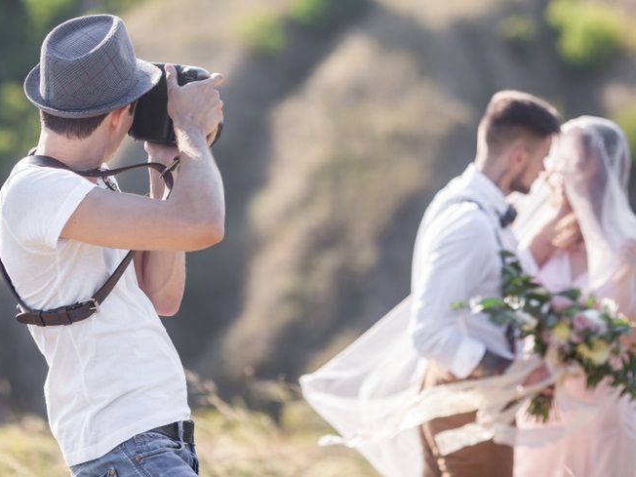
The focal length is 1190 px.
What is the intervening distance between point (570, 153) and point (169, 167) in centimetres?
223

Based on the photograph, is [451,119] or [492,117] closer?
[492,117]

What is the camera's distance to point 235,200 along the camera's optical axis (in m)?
27.7

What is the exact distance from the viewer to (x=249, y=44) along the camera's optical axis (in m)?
31.1

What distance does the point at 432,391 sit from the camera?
4.26 meters

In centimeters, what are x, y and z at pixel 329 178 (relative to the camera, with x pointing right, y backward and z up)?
(25, -2695, 135)

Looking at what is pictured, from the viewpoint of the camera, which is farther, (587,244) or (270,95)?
(270,95)

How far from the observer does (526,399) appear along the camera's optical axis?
4.26 metres

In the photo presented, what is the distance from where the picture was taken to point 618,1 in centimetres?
3246

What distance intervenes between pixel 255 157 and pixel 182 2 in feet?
21.9

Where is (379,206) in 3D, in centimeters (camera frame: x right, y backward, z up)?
(138, -2640, 72)

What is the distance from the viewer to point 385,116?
1126 inches

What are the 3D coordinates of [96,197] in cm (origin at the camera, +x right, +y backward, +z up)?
(-50, -270, 9)

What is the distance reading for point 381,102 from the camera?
94.8 feet

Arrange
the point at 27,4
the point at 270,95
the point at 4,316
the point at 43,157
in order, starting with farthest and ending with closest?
the point at 27,4
the point at 270,95
the point at 4,316
the point at 43,157

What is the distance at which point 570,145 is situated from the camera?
4.75 meters

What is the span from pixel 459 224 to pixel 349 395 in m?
1.12

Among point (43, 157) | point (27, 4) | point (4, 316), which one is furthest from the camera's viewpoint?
point (27, 4)

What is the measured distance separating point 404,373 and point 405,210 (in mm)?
21600

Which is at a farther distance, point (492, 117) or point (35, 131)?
point (35, 131)

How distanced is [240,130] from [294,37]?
475 cm

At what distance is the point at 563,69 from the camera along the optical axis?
103 feet

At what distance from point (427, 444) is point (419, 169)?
22.5 meters
